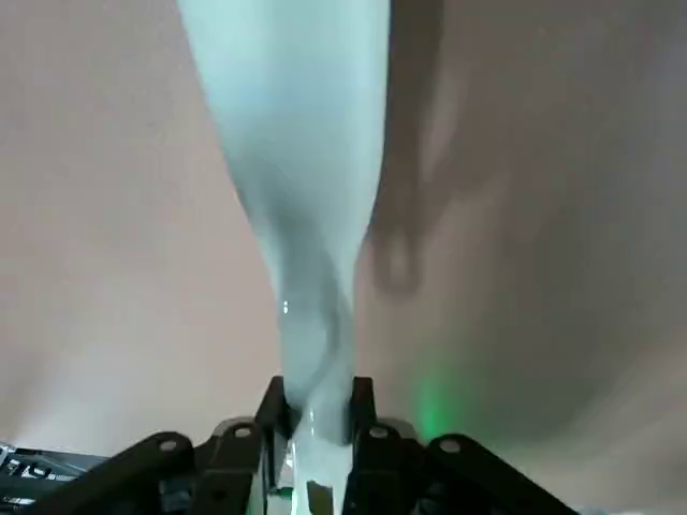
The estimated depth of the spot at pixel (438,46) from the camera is 131 millimetres.
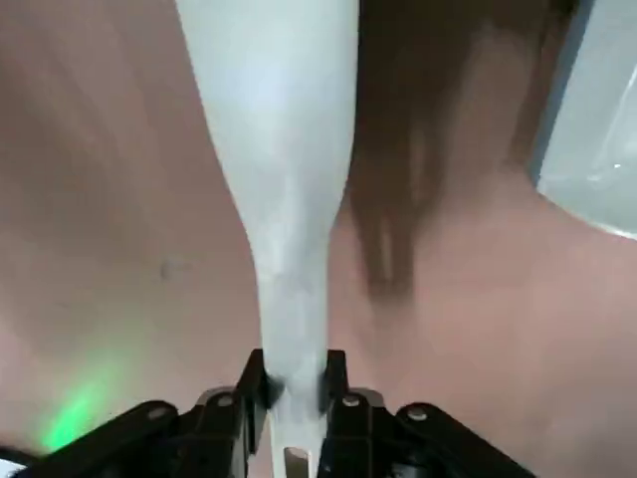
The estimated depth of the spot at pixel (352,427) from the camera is 95 millimetres.
